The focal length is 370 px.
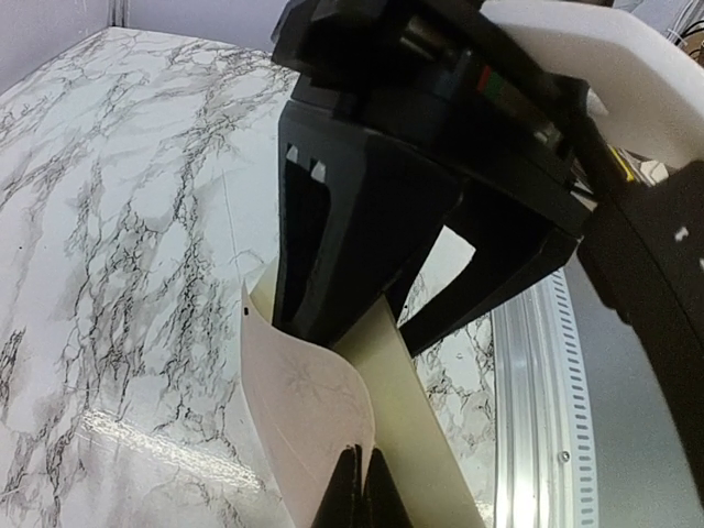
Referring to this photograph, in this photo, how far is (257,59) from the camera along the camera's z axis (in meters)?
0.521

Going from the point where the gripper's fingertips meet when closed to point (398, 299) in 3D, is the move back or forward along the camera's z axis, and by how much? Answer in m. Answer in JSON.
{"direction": "forward", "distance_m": 0.038}

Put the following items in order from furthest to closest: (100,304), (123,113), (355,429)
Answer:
(123,113)
(100,304)
(355,429)

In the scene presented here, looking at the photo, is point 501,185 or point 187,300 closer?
point 501,185

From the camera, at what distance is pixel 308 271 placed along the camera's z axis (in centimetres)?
11.0

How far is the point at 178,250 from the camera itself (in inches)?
11.19

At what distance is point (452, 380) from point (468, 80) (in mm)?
269

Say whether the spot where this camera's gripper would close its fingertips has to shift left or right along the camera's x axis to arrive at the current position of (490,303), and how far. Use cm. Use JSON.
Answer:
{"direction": "right", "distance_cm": 3.8}

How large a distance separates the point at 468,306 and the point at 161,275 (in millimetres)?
247

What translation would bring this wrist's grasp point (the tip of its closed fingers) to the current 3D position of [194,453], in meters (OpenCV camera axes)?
(-0.106, 0.063, 0.109)

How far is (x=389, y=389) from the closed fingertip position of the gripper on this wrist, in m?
0.023

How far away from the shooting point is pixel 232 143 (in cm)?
38.0

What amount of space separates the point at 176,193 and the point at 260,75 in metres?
0.280

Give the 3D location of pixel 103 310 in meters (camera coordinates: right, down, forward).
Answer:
(-0.192, 0.029, 0.234)

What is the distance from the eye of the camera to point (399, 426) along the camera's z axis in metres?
0.098

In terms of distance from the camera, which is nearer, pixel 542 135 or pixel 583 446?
pixel 542 135

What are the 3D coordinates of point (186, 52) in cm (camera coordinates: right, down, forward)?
(-27.9, -35.4, 48.5)

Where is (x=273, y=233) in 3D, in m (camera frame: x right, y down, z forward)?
(-0.076, -0.034, 0.324)

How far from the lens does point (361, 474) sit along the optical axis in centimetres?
7.9

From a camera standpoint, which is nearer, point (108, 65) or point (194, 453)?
point (194, 453)

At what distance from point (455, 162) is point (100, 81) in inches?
21.89

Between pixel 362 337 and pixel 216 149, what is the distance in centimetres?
33.6

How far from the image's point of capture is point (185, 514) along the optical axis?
0.178 metres

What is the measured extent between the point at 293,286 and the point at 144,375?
0.592ft

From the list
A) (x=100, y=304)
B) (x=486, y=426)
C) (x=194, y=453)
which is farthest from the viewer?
(x=486, y=426)

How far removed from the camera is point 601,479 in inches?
10.70

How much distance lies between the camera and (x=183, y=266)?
0.277 meters
